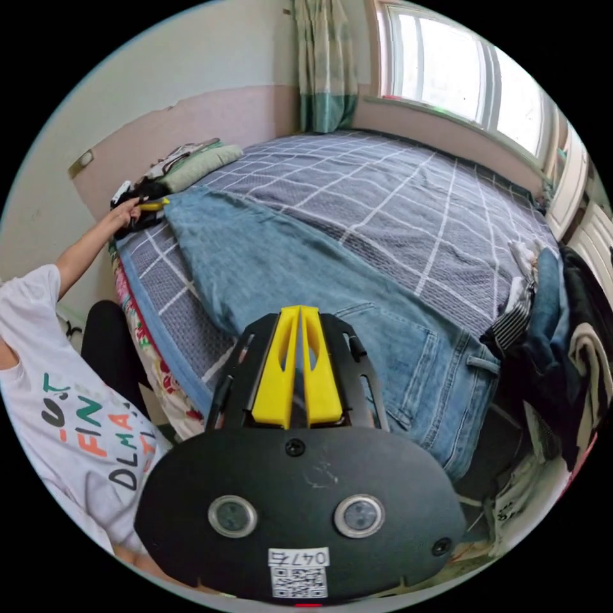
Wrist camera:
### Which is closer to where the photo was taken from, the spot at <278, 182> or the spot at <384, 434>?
The spot at <384, 434> is the nearer one.

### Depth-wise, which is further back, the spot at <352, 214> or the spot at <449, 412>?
I think the spot at <352, 214>.

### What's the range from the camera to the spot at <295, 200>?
It's about 16.5 inches away.

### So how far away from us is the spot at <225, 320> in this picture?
It's 9.5 inches away.

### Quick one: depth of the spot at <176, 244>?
14.1 inches or so.

